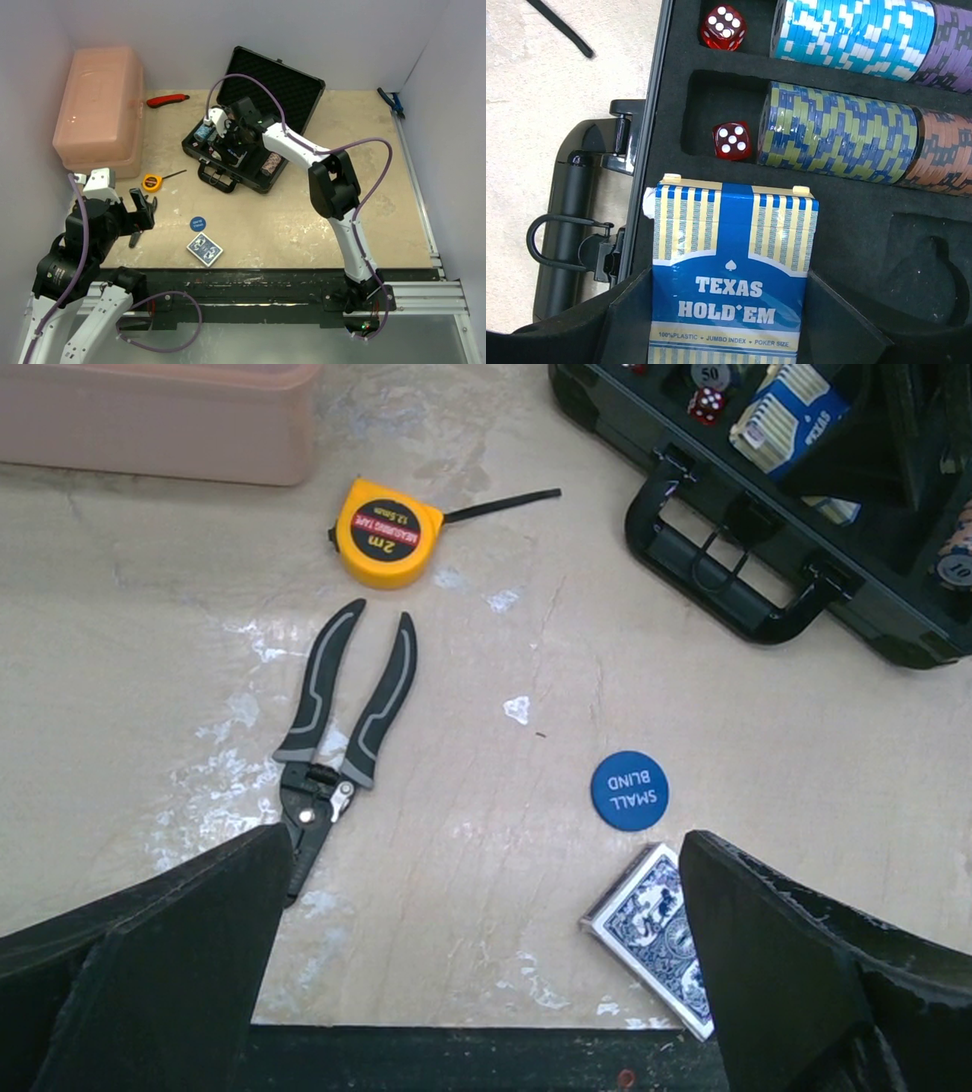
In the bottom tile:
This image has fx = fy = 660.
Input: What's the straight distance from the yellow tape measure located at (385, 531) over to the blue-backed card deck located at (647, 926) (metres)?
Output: 0.271
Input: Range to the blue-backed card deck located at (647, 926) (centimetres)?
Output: 36.2
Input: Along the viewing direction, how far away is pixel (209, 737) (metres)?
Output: 0.364
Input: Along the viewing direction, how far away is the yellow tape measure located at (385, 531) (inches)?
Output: 15.1
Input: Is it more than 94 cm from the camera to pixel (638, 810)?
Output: No.
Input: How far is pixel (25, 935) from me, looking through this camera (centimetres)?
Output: 8.6
